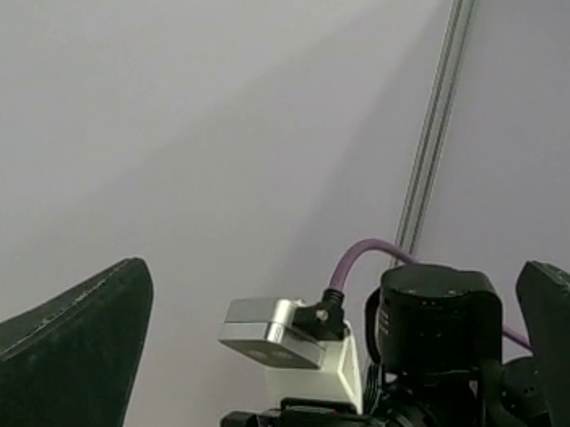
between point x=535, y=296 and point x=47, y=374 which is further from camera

Probably point x=535, y=296.

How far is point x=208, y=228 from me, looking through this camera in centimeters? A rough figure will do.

Close to 89 cm.

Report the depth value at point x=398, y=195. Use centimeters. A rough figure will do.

110 cm or so.

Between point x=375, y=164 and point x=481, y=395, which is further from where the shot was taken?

The more distant is point x=375, y=164.

